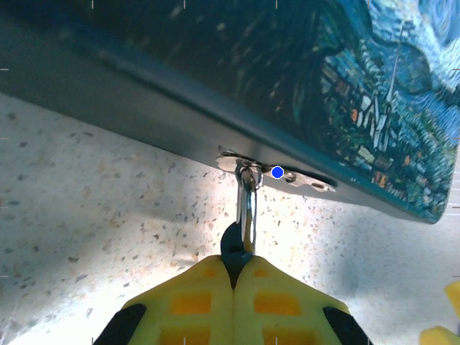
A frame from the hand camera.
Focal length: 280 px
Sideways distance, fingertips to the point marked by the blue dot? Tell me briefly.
Just about 1.3 cm right.

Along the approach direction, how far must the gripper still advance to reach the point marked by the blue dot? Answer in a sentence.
The point marked by the blue dot is 0.9 cm ahead.

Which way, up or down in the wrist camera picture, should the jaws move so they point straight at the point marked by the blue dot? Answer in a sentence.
Camera frame says up.

